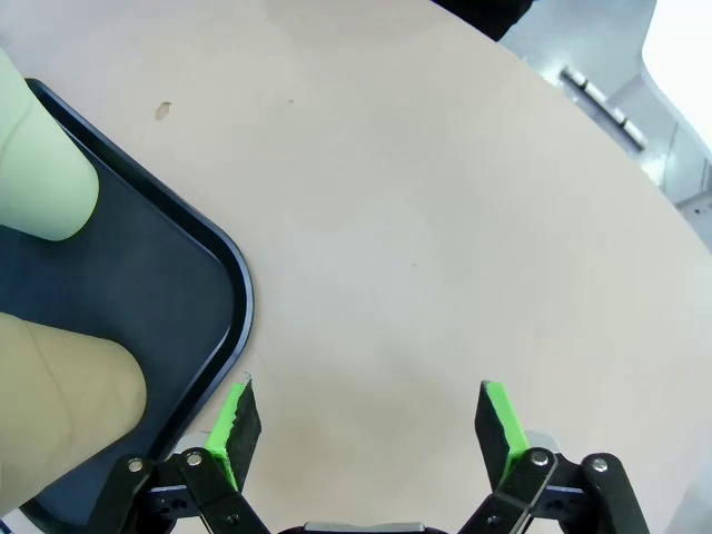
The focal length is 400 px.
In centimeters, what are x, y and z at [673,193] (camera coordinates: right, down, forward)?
(140.9, -39.4, 138.3)

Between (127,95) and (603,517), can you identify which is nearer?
(603,517)

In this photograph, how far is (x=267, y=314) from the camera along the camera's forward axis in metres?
0.25

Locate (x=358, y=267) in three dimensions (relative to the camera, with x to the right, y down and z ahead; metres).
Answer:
(0.001, -0.009, 0.260)

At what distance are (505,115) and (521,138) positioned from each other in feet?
0.08

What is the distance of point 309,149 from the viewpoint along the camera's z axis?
268 millimetres

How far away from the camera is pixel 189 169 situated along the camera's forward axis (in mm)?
255

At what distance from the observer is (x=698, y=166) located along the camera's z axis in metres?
1.44

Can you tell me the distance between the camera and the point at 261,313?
248 mm

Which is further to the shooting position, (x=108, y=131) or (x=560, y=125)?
(x=560, y=125)

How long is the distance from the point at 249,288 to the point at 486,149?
0.20 metres

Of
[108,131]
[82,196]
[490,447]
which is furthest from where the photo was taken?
[108,131]

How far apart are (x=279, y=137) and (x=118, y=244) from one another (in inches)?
5.23

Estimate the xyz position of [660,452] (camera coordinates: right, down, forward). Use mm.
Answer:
(276, 156, 271)

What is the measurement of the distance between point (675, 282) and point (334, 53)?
36.5 centimetres

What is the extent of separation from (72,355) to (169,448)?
3.98 inches

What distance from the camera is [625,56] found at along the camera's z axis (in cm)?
148.2

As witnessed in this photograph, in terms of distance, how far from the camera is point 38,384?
0.356 feet

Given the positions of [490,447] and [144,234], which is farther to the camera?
[144,234]

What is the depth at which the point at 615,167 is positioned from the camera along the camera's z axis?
30.5cm

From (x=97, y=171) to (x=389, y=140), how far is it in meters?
0.21

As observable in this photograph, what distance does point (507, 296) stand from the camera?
0.27 m

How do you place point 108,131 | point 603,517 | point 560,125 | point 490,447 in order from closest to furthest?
1. point 603,517
2. point 490,447
3. point 108,131
4. point 560,125
